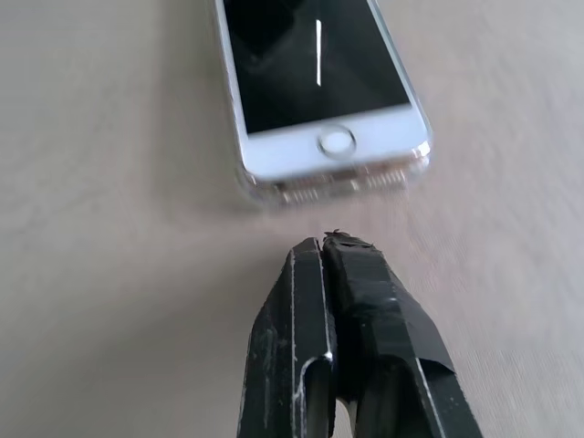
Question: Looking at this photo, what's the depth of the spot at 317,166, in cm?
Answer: 10.6 cm

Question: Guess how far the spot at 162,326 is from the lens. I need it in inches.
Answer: 3.7 in

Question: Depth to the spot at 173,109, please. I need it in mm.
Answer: 120 mm

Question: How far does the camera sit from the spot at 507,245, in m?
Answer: 0.107 m

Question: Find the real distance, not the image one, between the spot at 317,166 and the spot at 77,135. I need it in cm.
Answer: 8.1 cm

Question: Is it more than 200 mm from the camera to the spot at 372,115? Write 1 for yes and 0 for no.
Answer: 0

